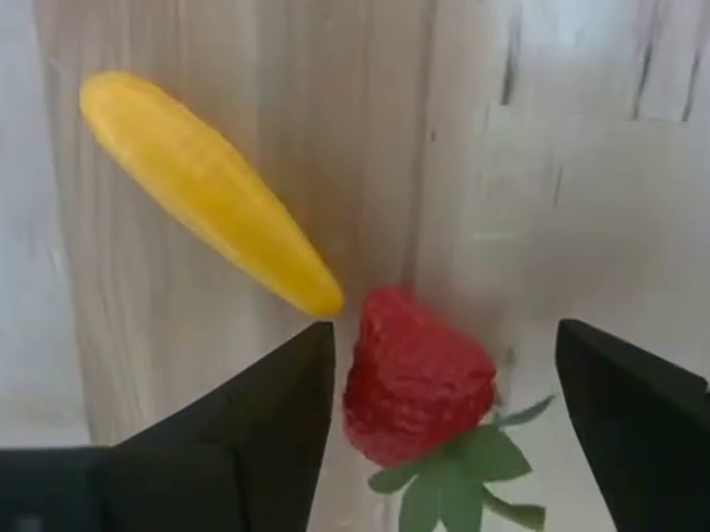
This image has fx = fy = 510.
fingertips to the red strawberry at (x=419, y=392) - 0.6 inches
